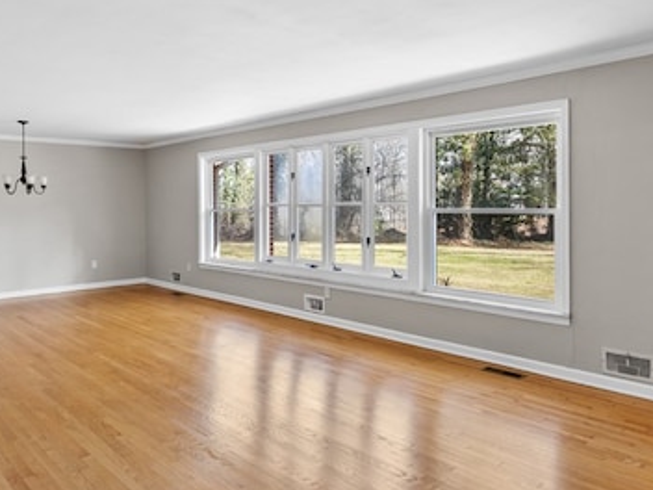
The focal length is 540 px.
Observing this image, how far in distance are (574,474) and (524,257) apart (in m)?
2.10

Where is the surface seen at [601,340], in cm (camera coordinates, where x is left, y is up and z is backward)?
(-203, -69, -408)

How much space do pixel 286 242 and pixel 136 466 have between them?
423cm

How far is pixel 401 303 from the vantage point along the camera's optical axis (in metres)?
5.40

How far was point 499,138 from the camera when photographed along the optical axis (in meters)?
4.73

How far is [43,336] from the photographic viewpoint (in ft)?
18.5

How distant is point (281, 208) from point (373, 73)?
9.32ft

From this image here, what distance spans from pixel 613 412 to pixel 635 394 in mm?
415

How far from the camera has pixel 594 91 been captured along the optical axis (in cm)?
401

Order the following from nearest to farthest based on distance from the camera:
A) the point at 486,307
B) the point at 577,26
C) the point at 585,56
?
1. the point at 577,26
2. the point at 585,56
3. the point at 486,307

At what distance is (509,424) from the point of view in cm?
345

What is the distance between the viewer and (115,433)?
10.8 ft

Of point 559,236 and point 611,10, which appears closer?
point 611,10

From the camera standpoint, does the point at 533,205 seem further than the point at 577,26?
Yes

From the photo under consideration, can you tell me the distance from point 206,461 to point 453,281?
9.74ft

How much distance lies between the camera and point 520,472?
286 centimetres

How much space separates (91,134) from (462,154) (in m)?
5.60

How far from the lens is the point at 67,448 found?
309 centimetres

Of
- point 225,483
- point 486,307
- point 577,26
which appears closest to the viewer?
point 225,483

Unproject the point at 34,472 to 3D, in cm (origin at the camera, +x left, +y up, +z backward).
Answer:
(150, -115, -281)

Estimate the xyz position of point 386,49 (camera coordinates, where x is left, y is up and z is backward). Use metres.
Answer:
(-0.42, 1.39, -3.71)

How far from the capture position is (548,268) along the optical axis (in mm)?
4463

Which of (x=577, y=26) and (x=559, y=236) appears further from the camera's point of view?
(x=559, y=236)
